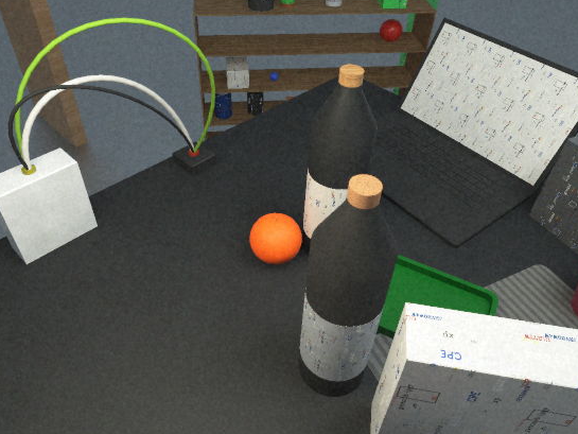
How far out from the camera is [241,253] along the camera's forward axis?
78.3cm

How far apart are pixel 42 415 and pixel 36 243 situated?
0.879 feet

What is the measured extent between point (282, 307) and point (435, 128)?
560 mm

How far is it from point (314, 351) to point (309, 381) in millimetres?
72

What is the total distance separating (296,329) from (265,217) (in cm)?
17.6

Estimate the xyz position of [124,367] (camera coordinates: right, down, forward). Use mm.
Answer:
(-214, 196, 631)

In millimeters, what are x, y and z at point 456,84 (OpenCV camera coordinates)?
(347, -275, 1000)

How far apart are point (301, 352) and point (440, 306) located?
0.24 m

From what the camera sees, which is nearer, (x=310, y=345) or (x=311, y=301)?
(x=311, y=301)

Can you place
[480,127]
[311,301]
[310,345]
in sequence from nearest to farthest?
[311,301] < [310,345] < [480,127]

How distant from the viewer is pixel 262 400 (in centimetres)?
60.8

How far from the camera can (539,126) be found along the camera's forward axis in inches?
35.25

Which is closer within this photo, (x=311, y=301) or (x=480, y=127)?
(x=311, y=301)

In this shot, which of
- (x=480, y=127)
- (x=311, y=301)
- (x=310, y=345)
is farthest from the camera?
(x=480, y=127)

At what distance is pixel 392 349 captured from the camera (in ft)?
1.65

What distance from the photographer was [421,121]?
105.8cm

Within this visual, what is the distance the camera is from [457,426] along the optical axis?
48.4 centimetres

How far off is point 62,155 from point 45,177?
0.05m

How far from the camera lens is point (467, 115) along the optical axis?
3.238 ft

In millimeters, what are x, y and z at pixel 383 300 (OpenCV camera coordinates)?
(98, 87, 506)

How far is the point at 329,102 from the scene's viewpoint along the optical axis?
2.023 ft

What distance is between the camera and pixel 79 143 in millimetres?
2208
